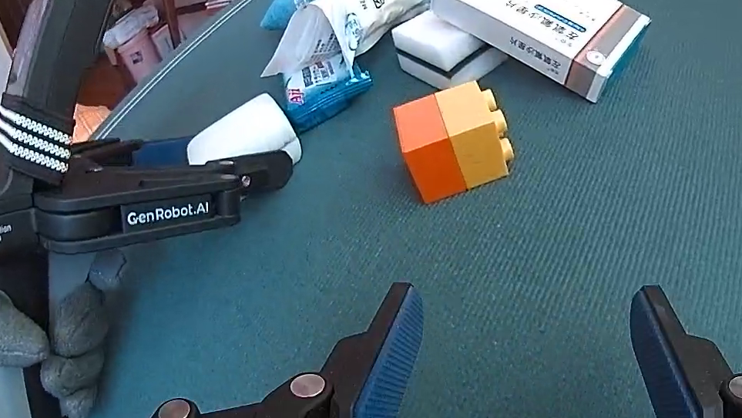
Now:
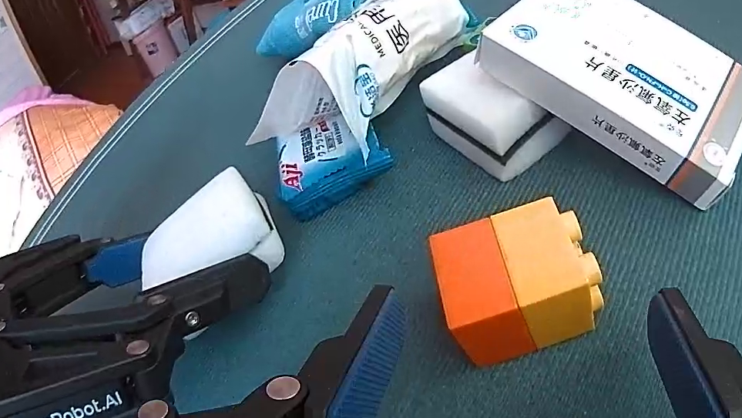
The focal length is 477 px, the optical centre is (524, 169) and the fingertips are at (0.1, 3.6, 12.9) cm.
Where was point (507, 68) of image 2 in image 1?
[451, 10]
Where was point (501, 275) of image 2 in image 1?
[439, 122]
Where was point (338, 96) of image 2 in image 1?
[335, 31]
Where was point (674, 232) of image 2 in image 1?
[570, 118]
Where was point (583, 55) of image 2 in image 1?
out of view
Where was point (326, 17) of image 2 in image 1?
out of view
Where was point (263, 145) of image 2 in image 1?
[273, 78]
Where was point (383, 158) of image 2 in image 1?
[364, 79]
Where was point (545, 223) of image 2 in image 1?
[469, 94]
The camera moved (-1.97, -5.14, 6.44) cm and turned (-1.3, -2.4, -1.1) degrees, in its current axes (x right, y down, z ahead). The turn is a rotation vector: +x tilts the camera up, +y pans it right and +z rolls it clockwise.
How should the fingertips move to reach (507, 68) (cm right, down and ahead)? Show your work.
Same point in image 1: (451, 10)
Lens distortion: too large to triangulate
Estimated depth ≈ 17.0 cm
Right of the camera = (x - centre x) × depth / focal length = (507 - 524) × 17.0 / 477 = -0.6 cm
Down from the camera = (y - centre y) × depth / focal length = (68 - 169) × 17.0 / 477 = -3.6 cm
From the fingertips = (right, down, depth) - fingertips = (-0.6, -3.6, 17.0) - (0.1, 3.6, 12.9) = (-0.7, -7.2, 4.1) cm
Between the fingers? no
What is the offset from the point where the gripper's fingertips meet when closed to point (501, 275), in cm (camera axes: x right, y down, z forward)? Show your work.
Same point in image 1: (439, 122)
Lens distortion: small
Corrected for the turn = (439, 122) rotated by (1.3, 2.4, 1.1) degrees = (460, 110)
Disparity in y = 110 - 275 = -165 px
Pixels from centre = 110 - 169 = -59 px
Depth = (focal length × move down - pixels from centre × move ahead) / disparity = (477 × (-5.14) - (-59) × 6.44) / (-165) = (-2451.78 - (-379.96)) / (-165) = -2071.82 / (-165) = 12.6 cm
Right of the camera = (x - centre x) × depth / focal length = (501 - 524) × 12.6 / 477 = -0.6 cm
Down from the camera = (y - centre y) × depth / focal length = (275 - 169) × 12.6 / 477 = 2.8 cm
From the fingertips = (right, down, depth) - fingertips = (-0.6, 2.8, 12.6) - (0.1, 3.6, 12.9) = (-0.7, -0.8, -0.3) cm
Between the fingers? yes
